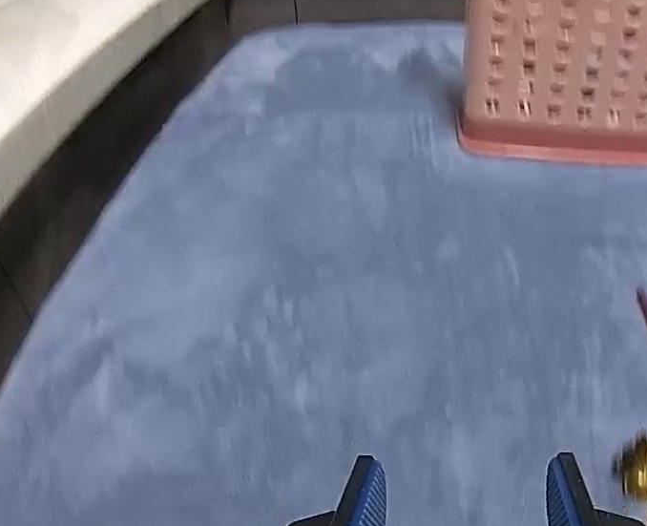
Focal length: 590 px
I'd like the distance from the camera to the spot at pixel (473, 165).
About 35cm.

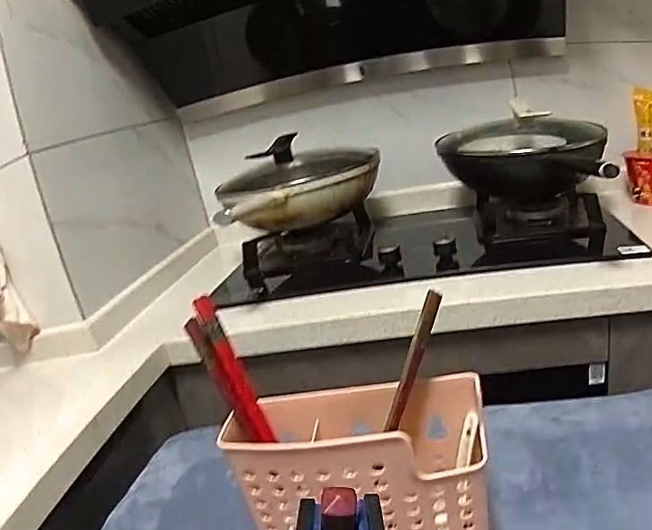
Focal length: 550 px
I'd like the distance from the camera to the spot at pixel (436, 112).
About 122cm.

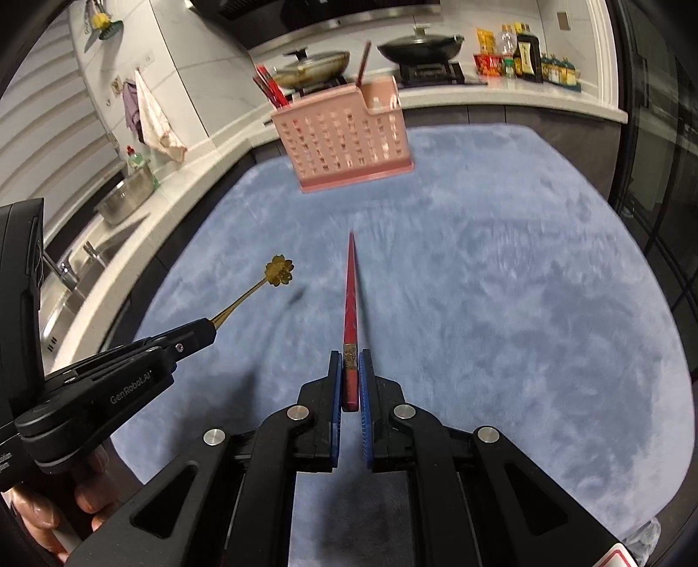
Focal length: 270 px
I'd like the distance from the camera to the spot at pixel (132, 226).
About 51cm.

